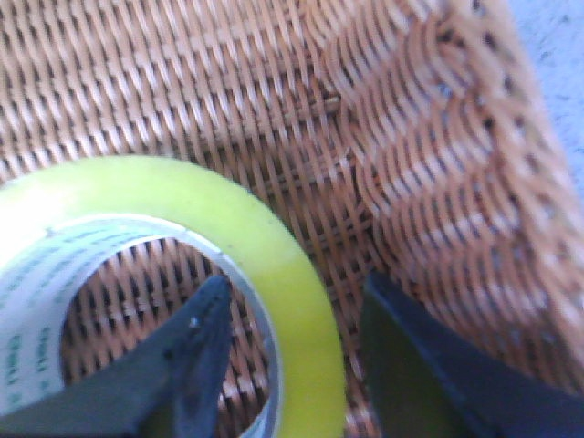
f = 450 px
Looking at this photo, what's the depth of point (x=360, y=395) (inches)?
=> 6.1
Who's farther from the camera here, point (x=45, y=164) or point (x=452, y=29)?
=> point (x=45, y=164)
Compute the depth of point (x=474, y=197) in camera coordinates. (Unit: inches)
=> 4.9
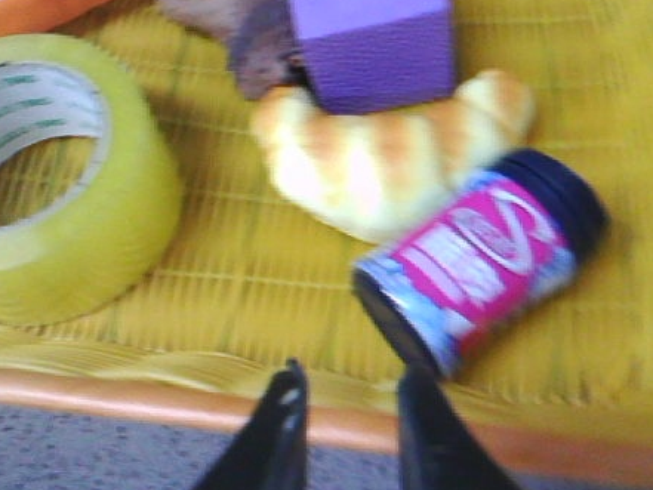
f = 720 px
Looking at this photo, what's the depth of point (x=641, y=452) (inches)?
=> 7.1
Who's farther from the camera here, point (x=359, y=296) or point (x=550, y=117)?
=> point (x=550, y=117)
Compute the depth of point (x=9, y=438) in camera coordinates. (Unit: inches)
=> 11.2
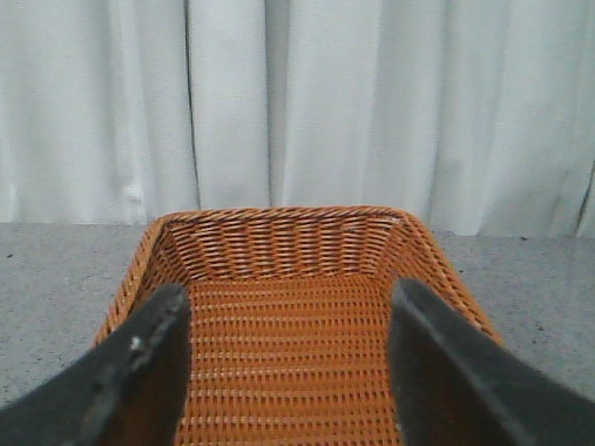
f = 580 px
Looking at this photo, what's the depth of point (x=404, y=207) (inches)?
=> 26.1
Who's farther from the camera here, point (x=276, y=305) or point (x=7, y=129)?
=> point (x=7, y=129)
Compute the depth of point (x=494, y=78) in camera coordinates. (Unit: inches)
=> 23.9
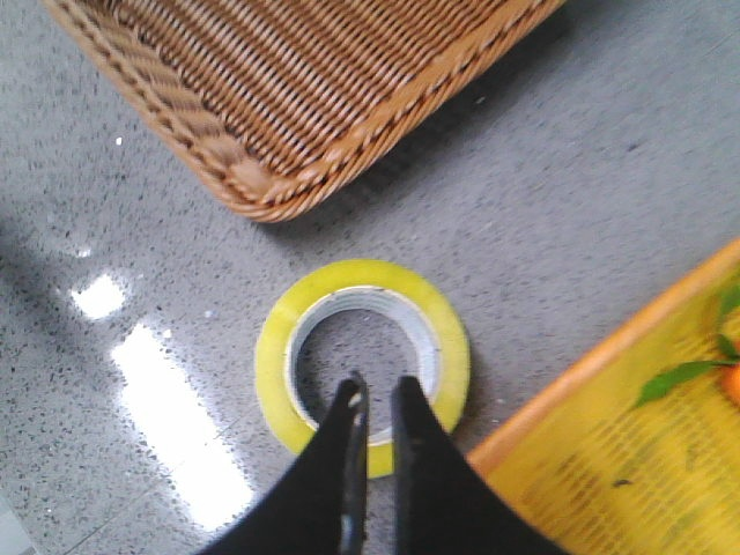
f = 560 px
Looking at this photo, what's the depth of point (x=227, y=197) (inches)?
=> 11.2
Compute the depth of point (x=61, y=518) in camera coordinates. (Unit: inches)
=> 11.9
